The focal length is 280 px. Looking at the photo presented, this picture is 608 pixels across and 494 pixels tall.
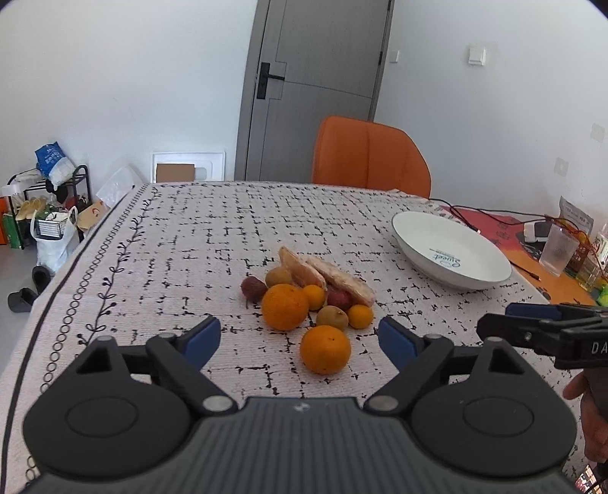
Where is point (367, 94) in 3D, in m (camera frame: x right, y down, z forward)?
(0.438, -1.069, 1.644)

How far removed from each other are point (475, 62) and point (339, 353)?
1347mm

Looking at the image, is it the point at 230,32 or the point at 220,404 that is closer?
the point at 220,404

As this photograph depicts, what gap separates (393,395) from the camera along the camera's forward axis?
6.2 centimetres

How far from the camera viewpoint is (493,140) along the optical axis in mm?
883

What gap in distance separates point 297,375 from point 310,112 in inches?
68.02

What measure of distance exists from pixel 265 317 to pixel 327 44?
5.900ft

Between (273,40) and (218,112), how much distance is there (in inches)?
21.82

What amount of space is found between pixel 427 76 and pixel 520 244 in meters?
1.113

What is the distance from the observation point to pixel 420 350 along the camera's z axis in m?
0.096

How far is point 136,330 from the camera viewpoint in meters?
0.205

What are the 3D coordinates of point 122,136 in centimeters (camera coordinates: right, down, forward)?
(-109.7, -71.8, 136.5)

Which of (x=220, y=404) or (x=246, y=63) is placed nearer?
(x=220, y=404)

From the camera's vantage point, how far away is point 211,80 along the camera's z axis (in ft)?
4.488

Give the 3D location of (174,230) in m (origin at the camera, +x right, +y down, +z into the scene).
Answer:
(-0.174, -0.031, 0.358)

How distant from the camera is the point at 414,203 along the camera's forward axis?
60.8 centimetres

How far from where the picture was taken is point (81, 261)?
0.261 meters

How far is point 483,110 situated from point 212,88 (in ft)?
4.679

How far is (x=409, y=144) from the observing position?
3.054ft

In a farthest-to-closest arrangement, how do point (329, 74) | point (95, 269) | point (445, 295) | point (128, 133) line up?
1. point (329, 74)
2. point (128, 133)
3. point (445, 295)
4. point (95, 269)

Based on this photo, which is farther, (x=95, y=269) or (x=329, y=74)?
(x=329, y=74)

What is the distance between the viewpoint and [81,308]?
205 millimetres

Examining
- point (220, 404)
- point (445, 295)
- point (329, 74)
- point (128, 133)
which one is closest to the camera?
point (220, 404)
